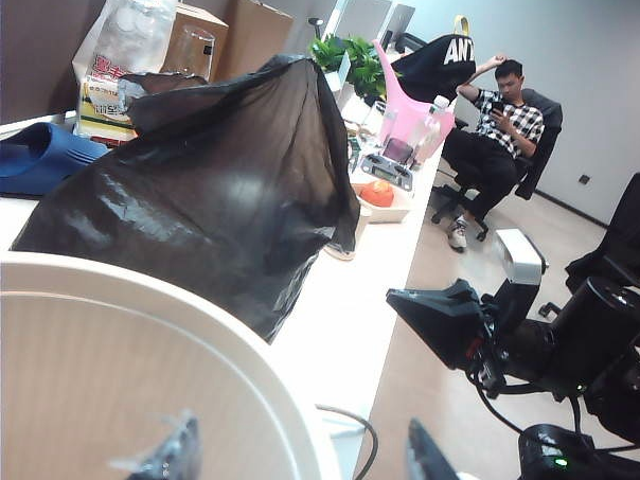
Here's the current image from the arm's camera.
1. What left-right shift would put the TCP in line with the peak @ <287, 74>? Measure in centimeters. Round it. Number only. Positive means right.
-4
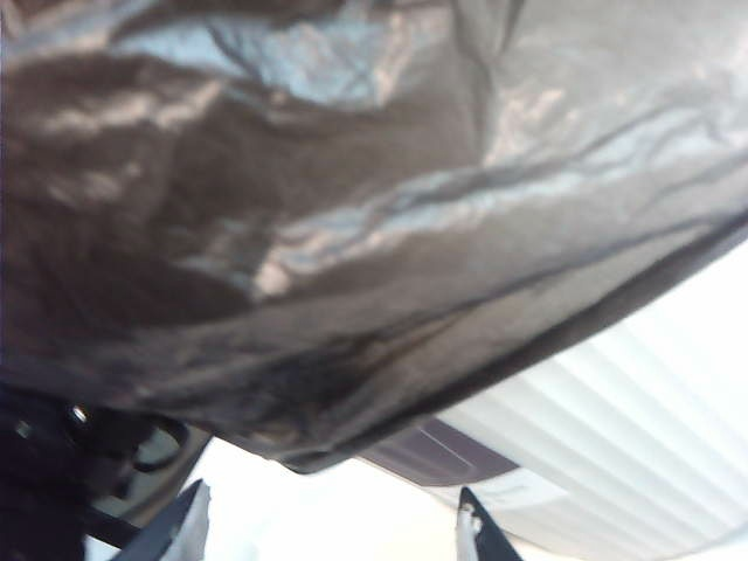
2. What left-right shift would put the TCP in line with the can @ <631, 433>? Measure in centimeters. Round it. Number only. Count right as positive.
8
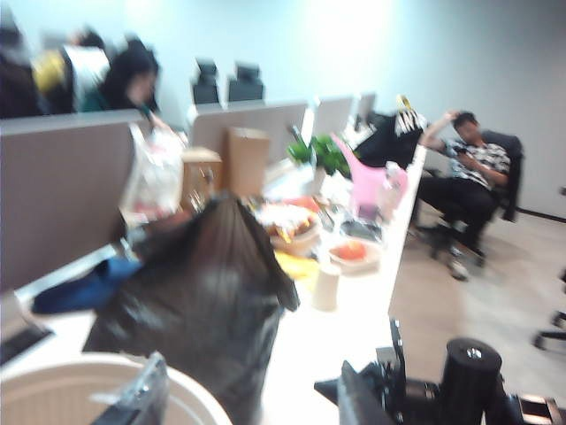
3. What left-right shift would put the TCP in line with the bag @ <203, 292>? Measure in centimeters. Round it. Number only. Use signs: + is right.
-10
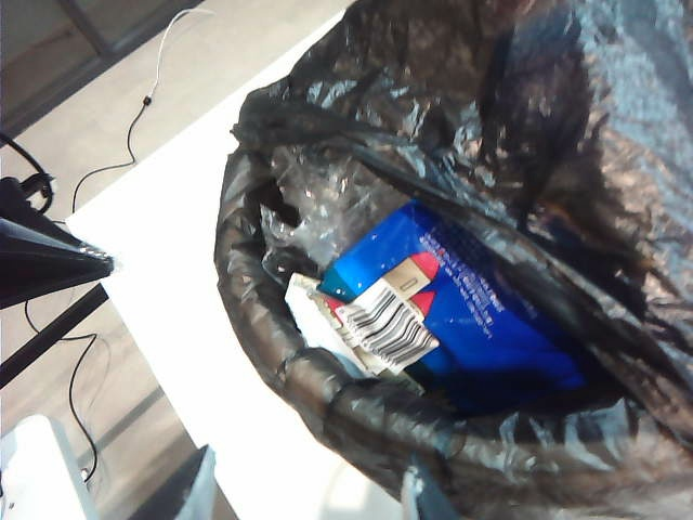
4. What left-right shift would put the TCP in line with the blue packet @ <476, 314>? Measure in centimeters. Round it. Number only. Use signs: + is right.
5
